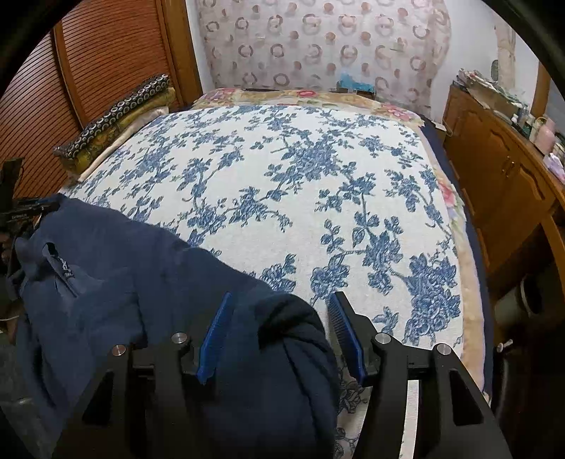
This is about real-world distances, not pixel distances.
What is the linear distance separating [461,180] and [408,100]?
2.595 ft

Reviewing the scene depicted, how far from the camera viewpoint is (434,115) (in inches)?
51.91

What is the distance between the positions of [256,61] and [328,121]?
1889 mm

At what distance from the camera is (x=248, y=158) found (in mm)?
227

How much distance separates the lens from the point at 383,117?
2.703ft

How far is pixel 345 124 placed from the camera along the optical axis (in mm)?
256

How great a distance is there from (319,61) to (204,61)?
43.75 inches

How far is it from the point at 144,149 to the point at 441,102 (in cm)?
211.1

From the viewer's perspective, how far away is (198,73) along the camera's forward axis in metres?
1.58

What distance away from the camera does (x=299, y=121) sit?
0.27 meters

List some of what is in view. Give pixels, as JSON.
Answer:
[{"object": "garment", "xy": [275, 353]}, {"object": "cloth", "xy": [64, 268]}, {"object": "wooden slatted door", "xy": [106, 64]}, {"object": "wooden cabinet", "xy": [501, 170]}]

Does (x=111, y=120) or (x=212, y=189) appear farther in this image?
(x=111, y=120)

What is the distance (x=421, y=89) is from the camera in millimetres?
1185

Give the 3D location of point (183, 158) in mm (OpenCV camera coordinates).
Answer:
(-123, -107, 246)

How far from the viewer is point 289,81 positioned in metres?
1.55

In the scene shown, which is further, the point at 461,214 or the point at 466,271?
the point at 461,214

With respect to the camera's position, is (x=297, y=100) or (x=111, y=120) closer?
(x=111, y=120)

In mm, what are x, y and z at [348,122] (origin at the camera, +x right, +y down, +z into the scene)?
(94, -165, 260)
